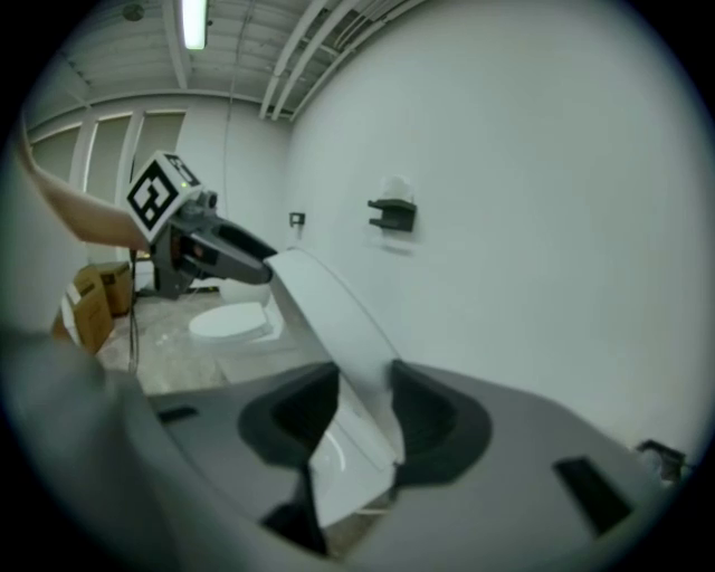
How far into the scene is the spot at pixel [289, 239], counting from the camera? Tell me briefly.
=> Roughly 179.5 cm from the viewpoint.
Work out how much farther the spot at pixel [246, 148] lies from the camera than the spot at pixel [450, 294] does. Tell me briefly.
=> 114.6 cm farther.
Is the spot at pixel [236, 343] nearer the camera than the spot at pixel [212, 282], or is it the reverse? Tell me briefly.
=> Going with the spot at pixel [236, 343].
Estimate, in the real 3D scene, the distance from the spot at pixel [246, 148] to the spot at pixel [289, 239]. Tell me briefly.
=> Looks like 151.7 cm.
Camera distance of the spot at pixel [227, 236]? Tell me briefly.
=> Somewhere near 19.6 cm.
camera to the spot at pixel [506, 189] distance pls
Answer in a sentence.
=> The depth is 32.4 cm.
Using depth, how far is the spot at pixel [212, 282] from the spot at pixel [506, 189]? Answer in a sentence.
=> My estimate is 294.8 cm.
